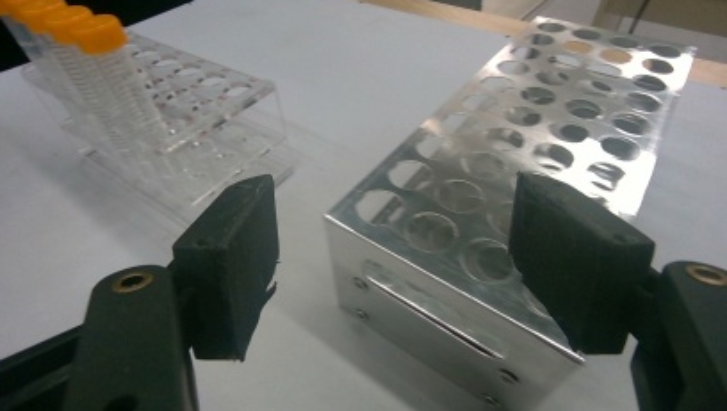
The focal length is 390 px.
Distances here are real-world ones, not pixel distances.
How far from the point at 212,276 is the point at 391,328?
0.426 ft

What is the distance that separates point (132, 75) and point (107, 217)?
113mm

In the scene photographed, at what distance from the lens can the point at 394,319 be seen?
0.18m

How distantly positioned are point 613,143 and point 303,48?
1.098 ft

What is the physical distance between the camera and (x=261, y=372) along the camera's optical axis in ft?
0.61

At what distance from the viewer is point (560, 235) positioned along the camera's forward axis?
82mm

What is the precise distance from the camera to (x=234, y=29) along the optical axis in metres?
0.46

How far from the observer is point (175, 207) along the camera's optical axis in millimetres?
264

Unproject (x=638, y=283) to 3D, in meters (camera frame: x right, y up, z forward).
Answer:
(0.051, -0.015, 0.071)

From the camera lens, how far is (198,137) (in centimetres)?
20.3

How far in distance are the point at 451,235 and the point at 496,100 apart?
0.10 m

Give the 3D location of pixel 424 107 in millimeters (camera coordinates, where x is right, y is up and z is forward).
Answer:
(54, 85, 337)

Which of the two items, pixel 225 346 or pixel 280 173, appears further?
pixel 280 173

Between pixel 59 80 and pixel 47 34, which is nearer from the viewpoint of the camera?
pixel 47 34

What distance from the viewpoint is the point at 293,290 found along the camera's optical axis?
0.22 m

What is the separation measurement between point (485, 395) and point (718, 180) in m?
0.24

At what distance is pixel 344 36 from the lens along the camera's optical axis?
1.440ft

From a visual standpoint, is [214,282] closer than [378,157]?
Yes

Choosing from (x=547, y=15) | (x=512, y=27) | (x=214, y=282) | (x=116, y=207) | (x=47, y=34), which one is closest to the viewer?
(x=214, y=282)

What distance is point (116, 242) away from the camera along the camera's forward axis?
0.807ft

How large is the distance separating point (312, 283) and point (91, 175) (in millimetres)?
201

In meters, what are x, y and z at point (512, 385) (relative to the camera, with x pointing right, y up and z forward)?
(0.057, -0.069, 0.148)

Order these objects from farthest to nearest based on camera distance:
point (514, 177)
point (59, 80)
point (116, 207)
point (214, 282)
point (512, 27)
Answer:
point (512, 27), point (116, 207), point (59, 80), point (514, 177), point (214, 282)
